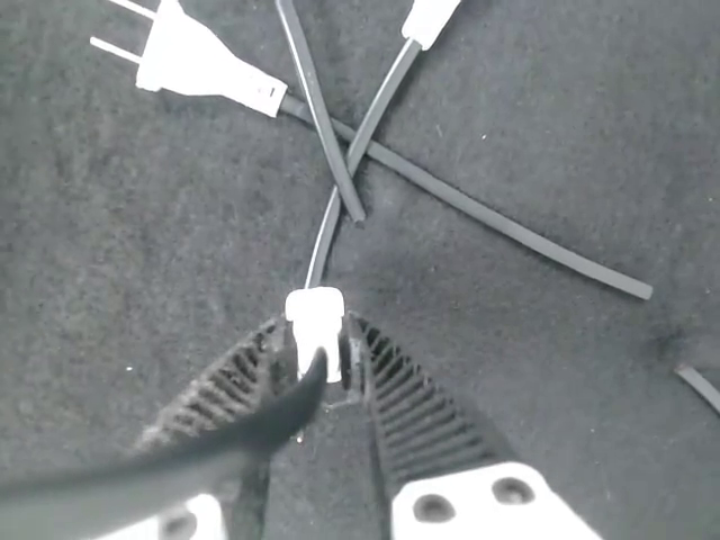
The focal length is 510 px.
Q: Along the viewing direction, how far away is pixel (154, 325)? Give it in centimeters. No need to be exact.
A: I'd say 16 centimeters.
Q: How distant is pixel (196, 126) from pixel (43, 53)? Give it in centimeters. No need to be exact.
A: Roughly 5 centimeters.
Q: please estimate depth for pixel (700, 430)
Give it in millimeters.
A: 173 millimeters.
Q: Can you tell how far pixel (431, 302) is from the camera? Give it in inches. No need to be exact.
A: Roughly 6 inches from the viewpoint.
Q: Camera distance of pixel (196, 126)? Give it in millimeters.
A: Estimated at 151 millimeters.
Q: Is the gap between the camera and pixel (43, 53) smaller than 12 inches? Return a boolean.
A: True
